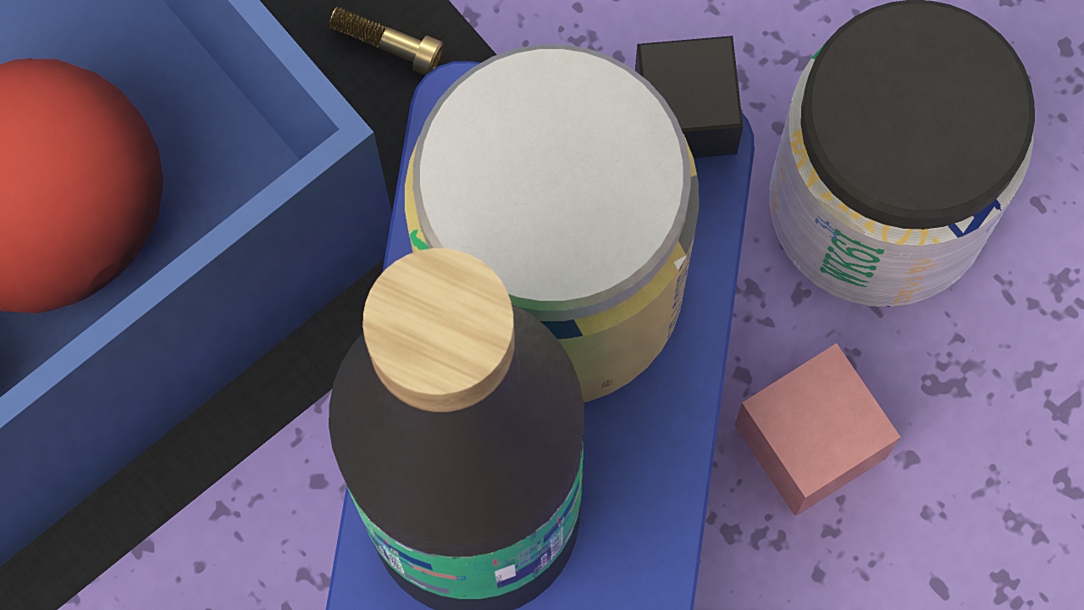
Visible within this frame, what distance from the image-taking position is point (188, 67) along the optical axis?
0.85 meters

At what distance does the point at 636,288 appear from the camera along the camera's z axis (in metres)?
0.65

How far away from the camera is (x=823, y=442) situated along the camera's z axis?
784mm

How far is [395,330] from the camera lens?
20.13 inches

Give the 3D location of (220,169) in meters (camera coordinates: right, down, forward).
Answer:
(-0.105, -0.044, 0.840)

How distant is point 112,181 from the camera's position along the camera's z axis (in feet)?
2.53

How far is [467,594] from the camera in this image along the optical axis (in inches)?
26.80

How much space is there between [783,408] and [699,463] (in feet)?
0.19

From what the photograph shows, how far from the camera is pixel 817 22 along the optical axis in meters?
0.85

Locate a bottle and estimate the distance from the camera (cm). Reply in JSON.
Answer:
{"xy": [460, 435], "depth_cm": 54.8}

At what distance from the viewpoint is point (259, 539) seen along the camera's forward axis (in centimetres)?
81.4

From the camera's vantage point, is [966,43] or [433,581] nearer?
[433,581]

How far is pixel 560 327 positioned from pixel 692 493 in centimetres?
10.2

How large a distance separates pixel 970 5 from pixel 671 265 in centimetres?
24.2

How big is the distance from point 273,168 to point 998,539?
262 millimetres

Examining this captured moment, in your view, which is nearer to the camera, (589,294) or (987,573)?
(589,294)

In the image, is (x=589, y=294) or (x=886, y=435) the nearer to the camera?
(x=589, y=294)

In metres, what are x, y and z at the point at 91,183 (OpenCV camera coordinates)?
(-0.134, -0.036, 0.766)
